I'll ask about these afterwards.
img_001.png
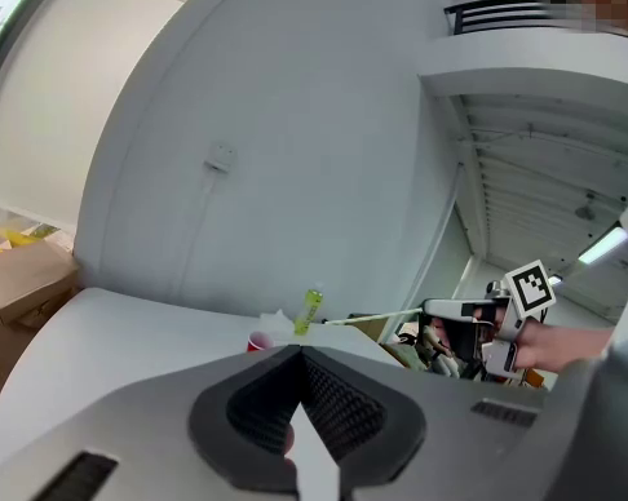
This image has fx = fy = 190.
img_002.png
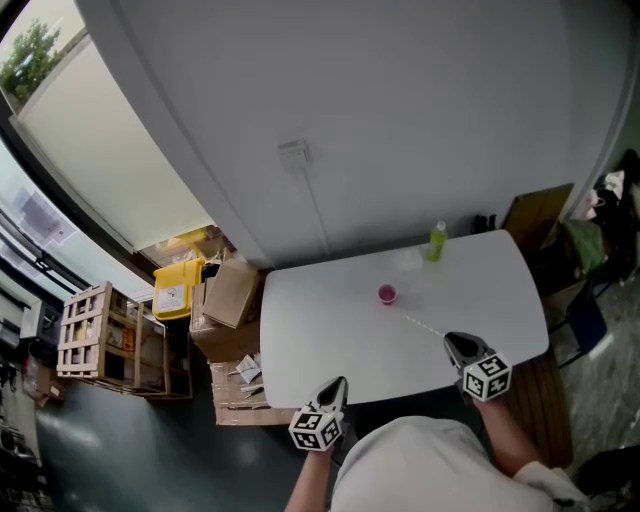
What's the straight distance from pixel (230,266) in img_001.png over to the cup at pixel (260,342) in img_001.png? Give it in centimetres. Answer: 32.9 centimetres
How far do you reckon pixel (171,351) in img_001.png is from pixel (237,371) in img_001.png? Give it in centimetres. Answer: 45.2 centimetres
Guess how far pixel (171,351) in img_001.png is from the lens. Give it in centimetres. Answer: 35.8 centimetres
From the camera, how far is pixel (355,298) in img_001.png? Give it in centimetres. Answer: 126.6 centimetres
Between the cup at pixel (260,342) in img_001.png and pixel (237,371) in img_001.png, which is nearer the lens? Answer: pixel (237,371) in img_001.png
